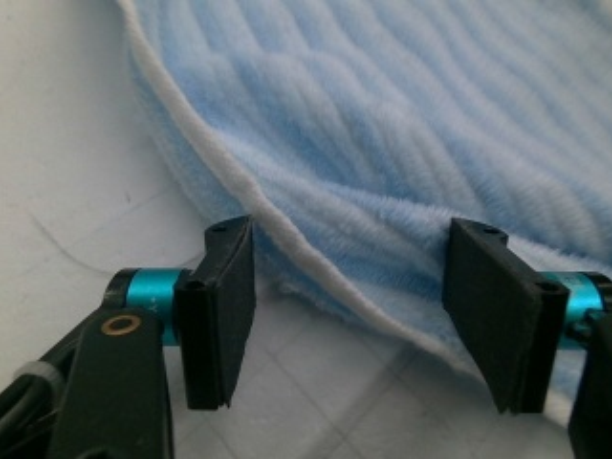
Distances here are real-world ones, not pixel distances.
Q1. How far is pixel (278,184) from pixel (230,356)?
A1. A string stretched from pixel (278,184) to pixel (230,356) would measure 42 mm.

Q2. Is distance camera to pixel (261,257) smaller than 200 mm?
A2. yes

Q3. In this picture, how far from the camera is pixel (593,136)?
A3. Pixel (593,136) lies at roughly 164 mm from the camera.

